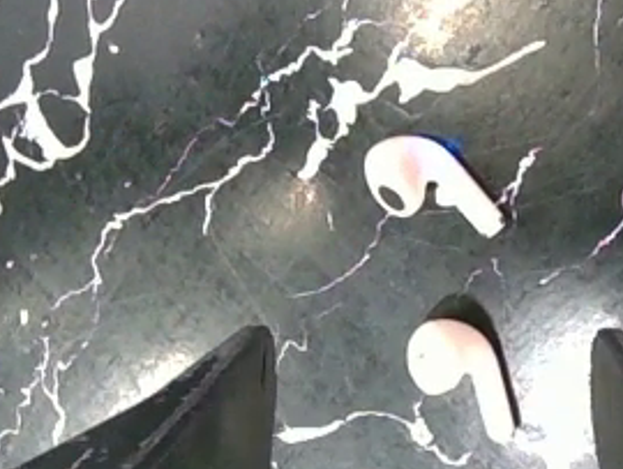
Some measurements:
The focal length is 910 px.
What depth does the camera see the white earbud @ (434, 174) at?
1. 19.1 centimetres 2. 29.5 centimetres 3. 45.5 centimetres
1.
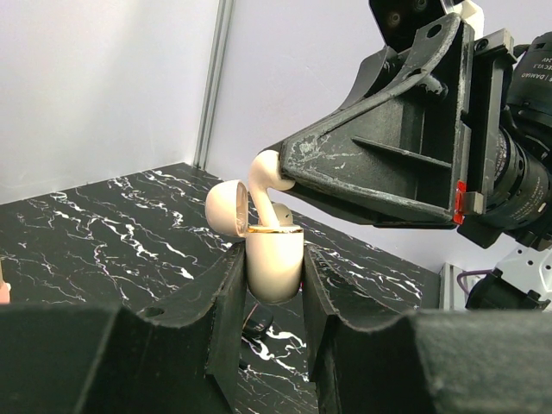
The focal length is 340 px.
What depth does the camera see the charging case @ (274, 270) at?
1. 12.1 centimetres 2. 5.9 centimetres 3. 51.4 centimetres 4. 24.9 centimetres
1.
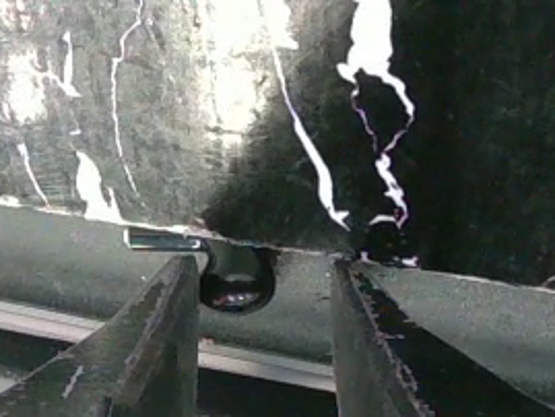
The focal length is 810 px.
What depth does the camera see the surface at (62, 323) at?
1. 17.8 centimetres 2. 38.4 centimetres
1.
